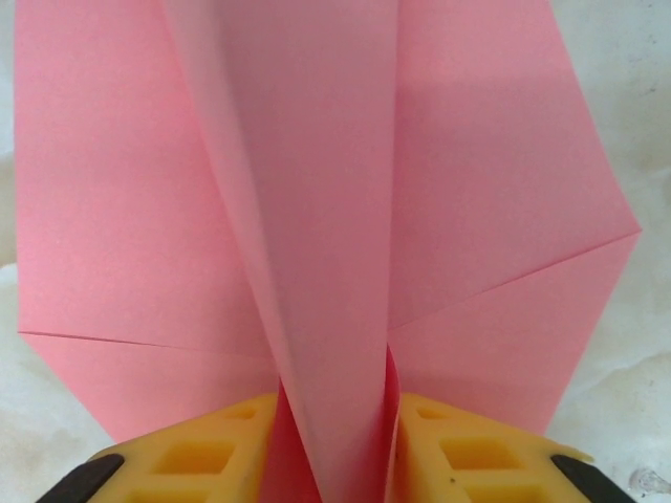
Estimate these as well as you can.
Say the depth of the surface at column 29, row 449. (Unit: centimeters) 9.5
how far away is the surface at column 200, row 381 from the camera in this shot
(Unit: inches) 3.7
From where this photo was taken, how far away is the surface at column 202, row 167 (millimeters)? 90
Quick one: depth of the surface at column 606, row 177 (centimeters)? 8.9
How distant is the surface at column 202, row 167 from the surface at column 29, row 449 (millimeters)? 77
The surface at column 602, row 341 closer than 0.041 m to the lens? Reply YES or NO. NO
